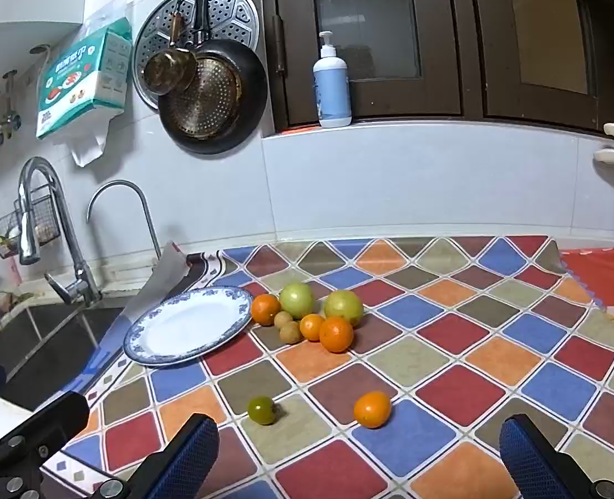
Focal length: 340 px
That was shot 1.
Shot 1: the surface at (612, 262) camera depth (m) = 0.466
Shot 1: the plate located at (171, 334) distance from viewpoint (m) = 0.487
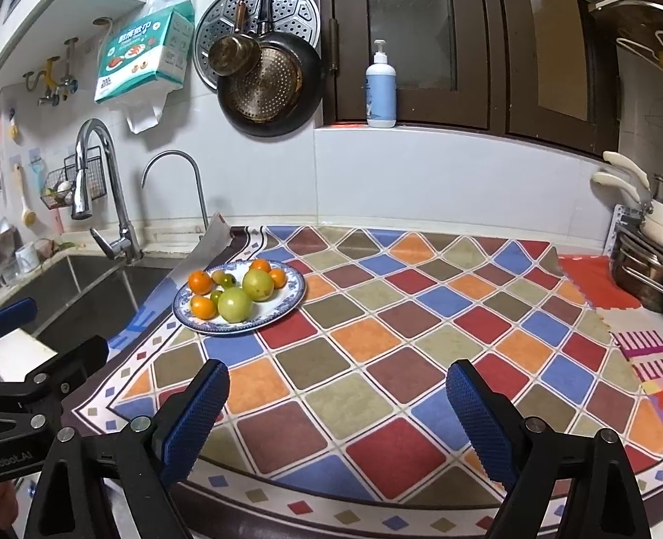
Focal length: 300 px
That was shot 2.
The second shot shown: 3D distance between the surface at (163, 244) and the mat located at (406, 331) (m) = 0.670
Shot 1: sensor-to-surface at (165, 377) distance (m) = 0.391
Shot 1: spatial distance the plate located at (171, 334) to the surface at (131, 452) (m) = 0.227
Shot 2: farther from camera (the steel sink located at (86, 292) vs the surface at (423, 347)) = steel sink located at (86, 292)
